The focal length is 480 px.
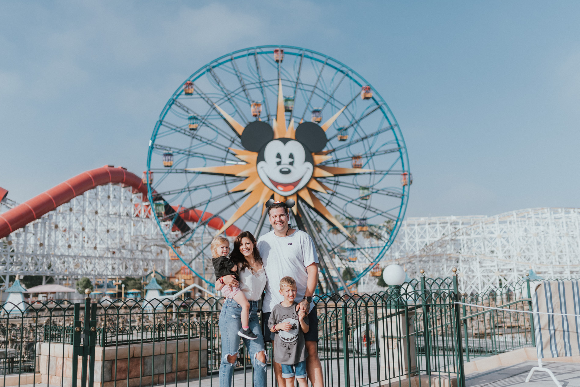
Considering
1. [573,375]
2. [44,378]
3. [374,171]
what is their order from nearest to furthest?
[573,375] < [44,378] < [374,171]

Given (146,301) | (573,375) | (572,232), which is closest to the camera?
(146,301)

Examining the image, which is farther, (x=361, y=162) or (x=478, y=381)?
(x=361, y=162)

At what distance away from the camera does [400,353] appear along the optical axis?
6319 millimetres

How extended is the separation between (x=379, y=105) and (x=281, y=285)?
17.1 m

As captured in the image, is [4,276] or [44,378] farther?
[4,276]

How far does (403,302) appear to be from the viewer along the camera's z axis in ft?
19.8

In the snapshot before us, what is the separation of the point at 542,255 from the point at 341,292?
1974cm

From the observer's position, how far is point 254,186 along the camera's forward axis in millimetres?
17020

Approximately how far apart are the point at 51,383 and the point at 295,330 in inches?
234

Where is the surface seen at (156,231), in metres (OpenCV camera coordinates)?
(-11.54, 3.33, 41.65)

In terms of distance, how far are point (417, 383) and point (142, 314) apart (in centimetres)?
351

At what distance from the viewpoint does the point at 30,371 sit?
400 inches

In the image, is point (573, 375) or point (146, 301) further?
point (573, 375)

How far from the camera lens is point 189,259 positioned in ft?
145

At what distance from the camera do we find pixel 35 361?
281 inches

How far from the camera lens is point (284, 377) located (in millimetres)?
4195

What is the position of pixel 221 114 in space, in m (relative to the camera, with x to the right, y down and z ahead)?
(-2.57, -2.98, 18.16)

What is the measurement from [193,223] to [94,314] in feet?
123

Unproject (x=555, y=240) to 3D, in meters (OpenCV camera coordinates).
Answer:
(18.83, 3.35, 34.34)

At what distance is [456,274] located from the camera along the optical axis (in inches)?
223

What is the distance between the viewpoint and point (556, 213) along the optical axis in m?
34.8

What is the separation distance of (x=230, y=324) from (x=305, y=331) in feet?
2.12
